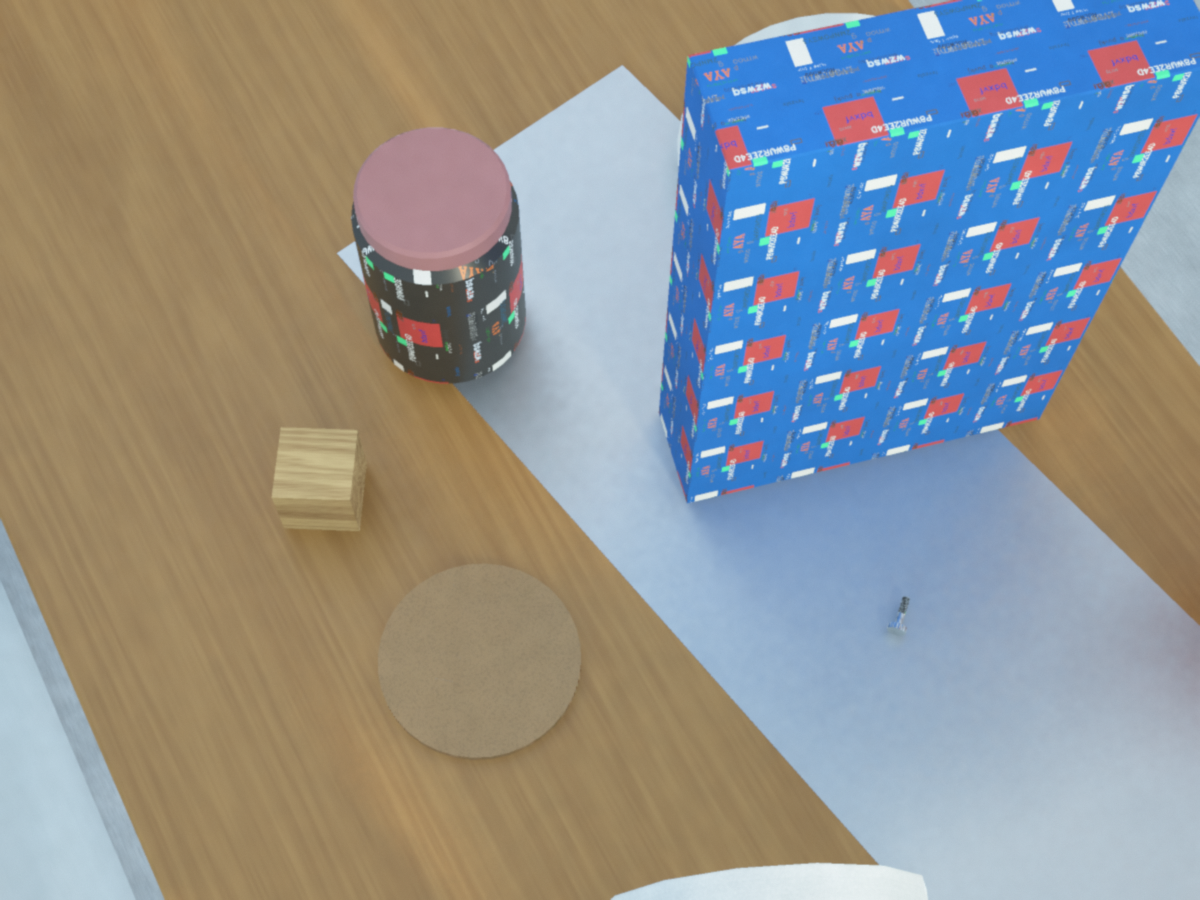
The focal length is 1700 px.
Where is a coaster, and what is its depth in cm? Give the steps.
Position in the image: (479, 661)
Opposite edges: (378, 662), (580, 662)
Span in pixels = 580 - 378 = 202 px
Physical span ~ 9.9 cm
Depth = focal length * physical span / span in pixels = 1700 * 9.9 / 202 = 83.3 cm
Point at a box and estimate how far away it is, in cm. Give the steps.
Position in the image: (907, 224)
Opposite edges: (669, 282), (1165, 180)
Span in pixels = sqrt((1165 - 669)**2 + (282 - 180)**2) = 506 px
Physical span ~ 21.3 cm
Depth = focal length * physical span / span in pixels = 1700 * 21.3 / 506 = 71.6 cm
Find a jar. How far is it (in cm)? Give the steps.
Position in the image: (440, 254)
Opposite edges: (361, 267), (521, 243)
Span in pixels = sqrt((521 - 361)**2 + (267 - 243)**2) = 162 px
Physical span ~ 7.9 cm
Depth = focal length * physical span / span in pixels = 1700 * 7.9 / 162 = 82.9 cm
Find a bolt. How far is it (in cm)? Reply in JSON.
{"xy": [899, 620], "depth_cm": 84.1}
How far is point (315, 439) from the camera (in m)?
0.848
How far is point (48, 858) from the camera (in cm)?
135.8
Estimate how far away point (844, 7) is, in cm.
101.8
